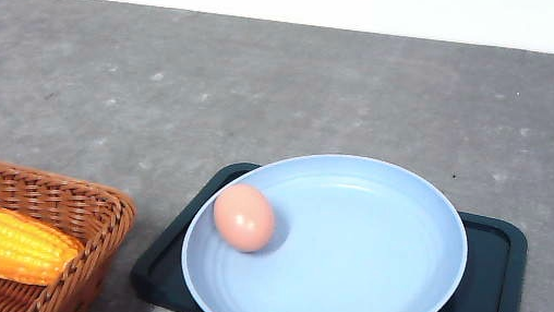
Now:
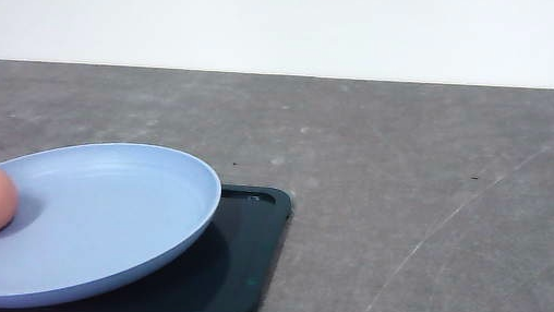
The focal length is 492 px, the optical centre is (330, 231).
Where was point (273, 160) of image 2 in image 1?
[495, 175]
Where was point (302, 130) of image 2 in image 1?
[523, 132]
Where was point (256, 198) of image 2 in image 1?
[488, 232]
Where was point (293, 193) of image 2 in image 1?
[524, 226]
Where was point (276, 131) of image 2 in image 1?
[493, 132]
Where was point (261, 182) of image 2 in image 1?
[487, 207]
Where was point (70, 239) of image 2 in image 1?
[318, 266]
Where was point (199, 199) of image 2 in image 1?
[437, 236]
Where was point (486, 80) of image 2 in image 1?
out of view
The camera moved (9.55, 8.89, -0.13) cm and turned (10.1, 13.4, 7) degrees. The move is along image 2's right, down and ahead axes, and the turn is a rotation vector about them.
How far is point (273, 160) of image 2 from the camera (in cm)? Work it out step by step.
Match in image 1: (495, 175)
Lens distortion: small
With the camera's turn undone = (495, 175) rotated by (-10.1, -13.4, -7) degrees = (371, 251)
Disparity in x = 371 - 273 = 98 px
Pixels from centre = 371 - 330 = 41 px
Depth = (focal length · move right - pixels from centre · move ahead) / disparity = (492 · 9.55 - 41 · (-0.13)) / 98 = (4698.6 - (-5.33)) / 98 = 4703.93 / 98 = 48.0 cm
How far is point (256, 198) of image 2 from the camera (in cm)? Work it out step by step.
Match in image 1: (488, 232)
Lens distortion: small
With the camera's turn undone = (488, 232) rotated by (-10.1, -13.4, -7) degrees = (373, 306)
Disparity in x = 373 - 256 = 117 px
Pixels from centre = 373 - 330 = 43 px
Depth = (focal length · move right - pixels from centre · move ahead) / disparity = (492 · 9.55 - 43 · (-0.13)) / 117 = (4698.6 - (-5.59)) / 117 = 4704.19 / 117 = 40.2 cm
